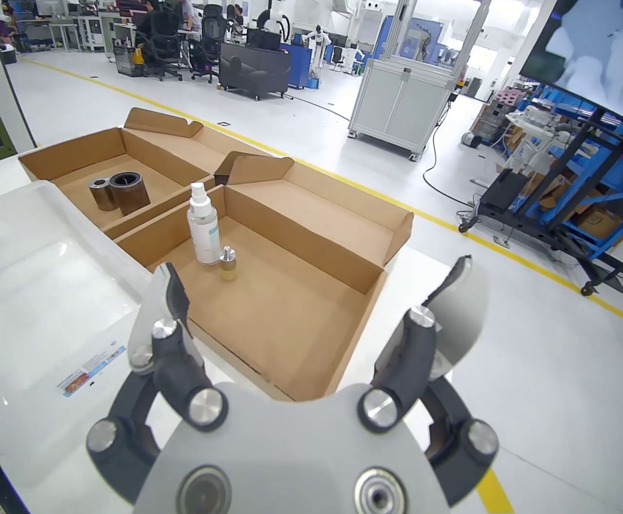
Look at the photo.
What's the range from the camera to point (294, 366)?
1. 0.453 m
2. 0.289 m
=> 2
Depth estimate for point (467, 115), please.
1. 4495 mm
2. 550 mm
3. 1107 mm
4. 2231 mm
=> 1
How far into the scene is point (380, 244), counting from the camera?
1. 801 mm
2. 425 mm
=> 2
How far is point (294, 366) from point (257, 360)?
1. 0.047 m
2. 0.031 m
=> 1
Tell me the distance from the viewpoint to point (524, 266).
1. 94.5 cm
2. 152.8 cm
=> 2
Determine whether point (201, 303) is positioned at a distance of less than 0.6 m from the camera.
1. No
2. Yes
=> 2
